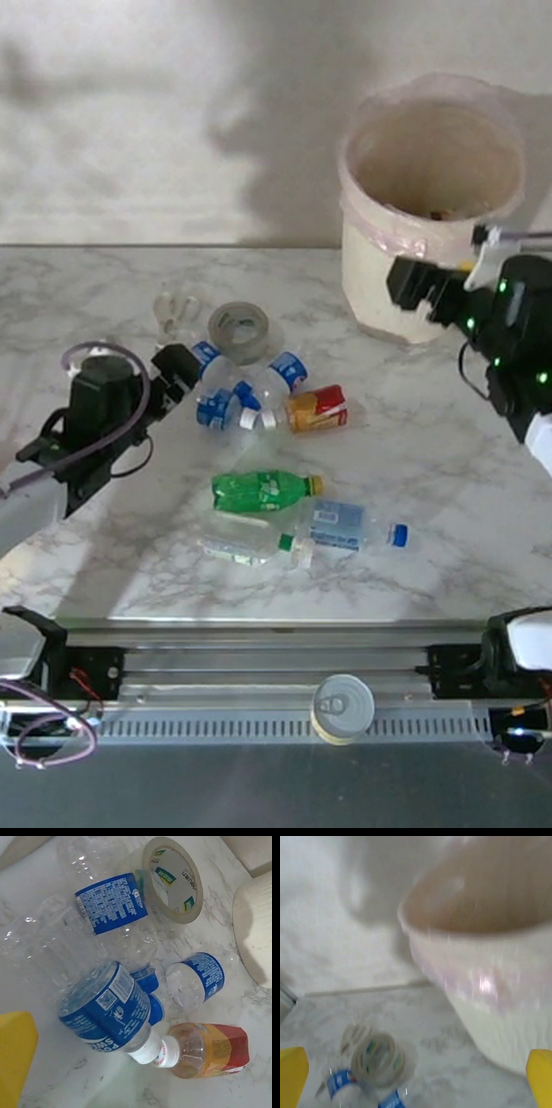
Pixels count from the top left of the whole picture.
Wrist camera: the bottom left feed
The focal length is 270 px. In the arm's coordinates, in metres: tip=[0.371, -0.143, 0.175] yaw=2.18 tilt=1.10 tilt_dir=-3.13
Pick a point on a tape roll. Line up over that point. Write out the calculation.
Tape roll: pixel (171, 879)
Spot straight below the gripper: (10, 1026)
Offset right in the picture ≈ 0.154 m
Offset up in the picture ≈ 0.188 m
Picture right, in the arm's axes = (cos(yaw), sin(yaw)) = (cos(2.18), sin(2.18)) = (-0.572, 0.820)
Picture up, in the arm's axes = (-sin(yaw), cos(yaw)) = (-0.820, -0.572)
Move = offset right × picture right + offset up × picture up = 0.154 × (-0.572, 0.820) + 0.188 × (-0.820, -0.572) = (-0.242, 0.019) m
Goal = tip + move = (0.371, -0.143) + (-0.242, 0.019) = (0.129, -0.124) m
Length of the move = √((-0.242)² + 0.019²) = 0.243 m
Already lined up (within 0.02 m)? 0.243 ≥ 0.02, so no
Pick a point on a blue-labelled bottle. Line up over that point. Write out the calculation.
Blue-labelled bottle: pixel (106, 1010)
Spot straight below the gripper: (10, 1026)
Offset right in the picture ≈ 0.043 m
Offset up in the picture ≈ 0.013 m
Picture right, in the arm's axes = (cos(yaw), sin(yaw)) = (cos(2.18), sin(2.18)) = (-0.572, 0.820)
Picture up, in the arm's axes = (-sin(yaw), cos(yaw)) = (-0.820, -0.572)
Move = offset right × picture right + offset up × picture up = 0.043 × (-0.572, 0.820) + 0.013 × (-0.820, -0.572) = (-0.035, 0.028) m
Goal = tip + move = (0.371, -0.143) + (-0.035, 0.028) = (0.336, -0.115) m
Length of the move = √((-0.035)² + 0.028²) = 0.045 m
Already lined up (within 0.02 m)? 0.045 ≥ 0.02, so no
